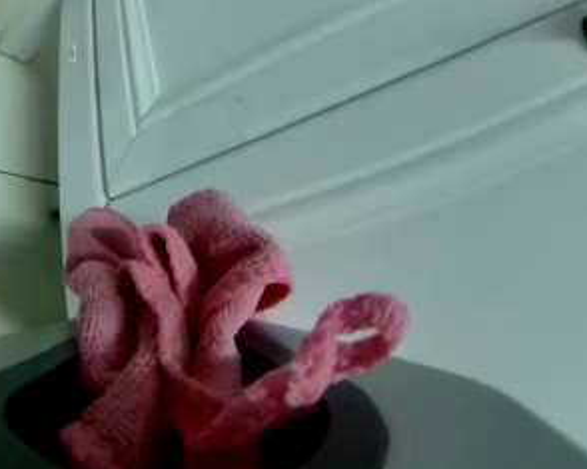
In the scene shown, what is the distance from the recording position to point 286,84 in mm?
131

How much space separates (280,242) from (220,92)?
0.263ft

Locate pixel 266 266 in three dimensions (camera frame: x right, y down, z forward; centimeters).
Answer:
(-0.8, 1.0, 9.7)

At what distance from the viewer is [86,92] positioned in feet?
0.54

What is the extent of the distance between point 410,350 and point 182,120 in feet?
0.48

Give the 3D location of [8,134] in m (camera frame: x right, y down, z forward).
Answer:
(-0.338, -0.111, 0.241)

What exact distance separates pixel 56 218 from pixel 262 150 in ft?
1.07

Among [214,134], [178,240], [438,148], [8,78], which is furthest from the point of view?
[8,78]

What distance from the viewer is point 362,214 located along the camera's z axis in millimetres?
127

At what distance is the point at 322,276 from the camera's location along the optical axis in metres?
0.13

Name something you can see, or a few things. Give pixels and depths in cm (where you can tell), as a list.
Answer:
- cloth [170, 342]
- door panel [390, 42]: 12.1 cm

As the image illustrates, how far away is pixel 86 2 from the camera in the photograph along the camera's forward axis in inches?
6.78

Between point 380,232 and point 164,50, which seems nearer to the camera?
point 380,232

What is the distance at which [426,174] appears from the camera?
12.0 centimetres

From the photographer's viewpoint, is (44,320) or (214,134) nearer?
(214,134)

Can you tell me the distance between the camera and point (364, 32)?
0.405 feet

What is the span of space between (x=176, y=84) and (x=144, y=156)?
0.05 m

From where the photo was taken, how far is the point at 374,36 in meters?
0.12
